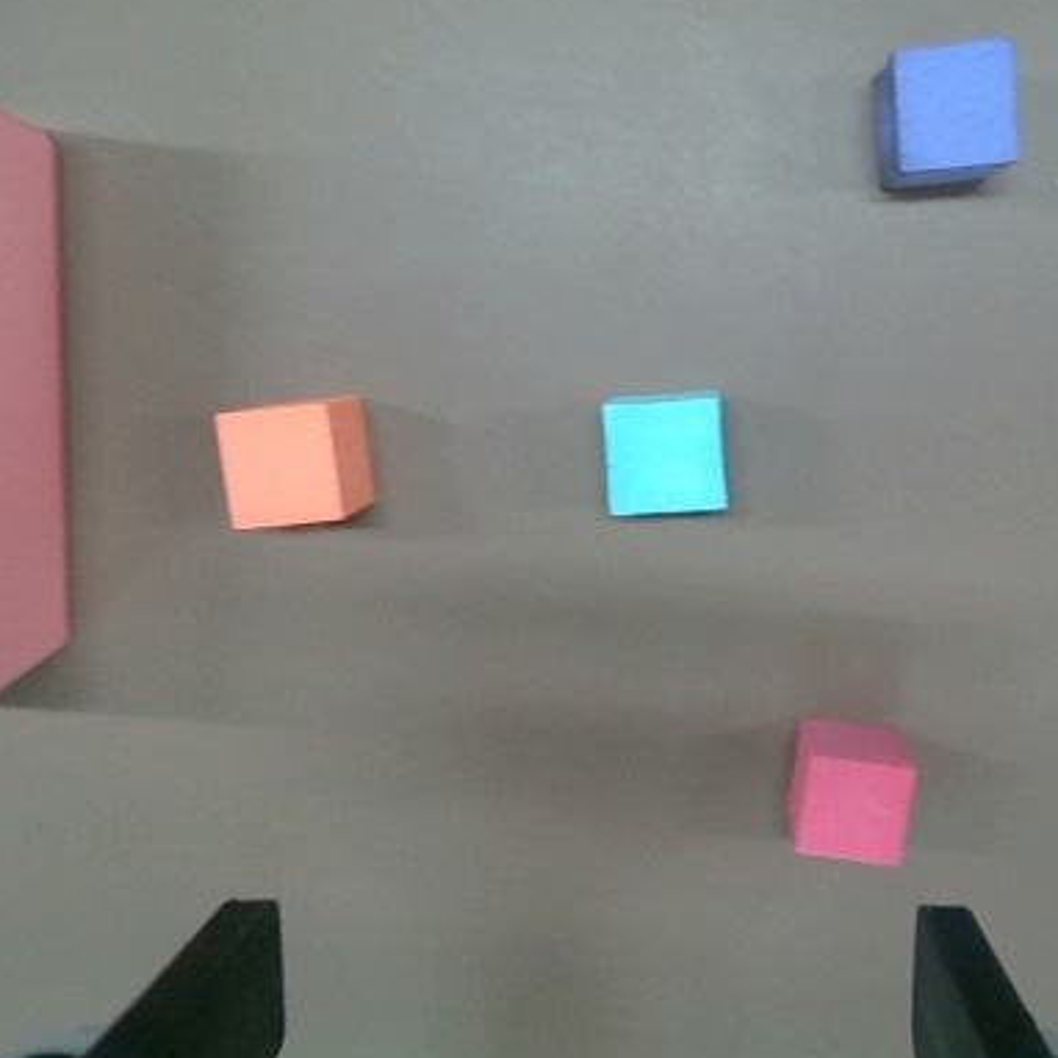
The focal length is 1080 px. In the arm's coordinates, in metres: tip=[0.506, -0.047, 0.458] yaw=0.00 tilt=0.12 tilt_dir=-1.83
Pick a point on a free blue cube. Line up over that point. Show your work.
Free blue cube: pixel (666, 441)
Spot straight below the gripper: (674, 484)
Error right in the image ≈ -0.004 m
Error up in the image ≈ 0.022 m
Image right, in the arm's axes = (cos(yaw), sin(yaw)) = (cos(0.00), sin(0.00)) = (1.000, 0.000)
Image up, in the arm's axes = (-sin(yaw), cos(yaw)) = (0.000, 1.000)
Move = error right * image right + error up * image up = -0.004 * (1.000, 0.000) + 0.022 * (0.000, 1.000) = (-0.004, 0.022) m
New position = tip + move = (0.506, -0.047) + (-0.004, 0.022) = (0.502, -0.025) m
Length of the move = sqrt((-0.004)^2 + 0.022^2) = 0.022 m
Lined up before moving (within 0.02 m)? 0.022 >= 0.02, so no
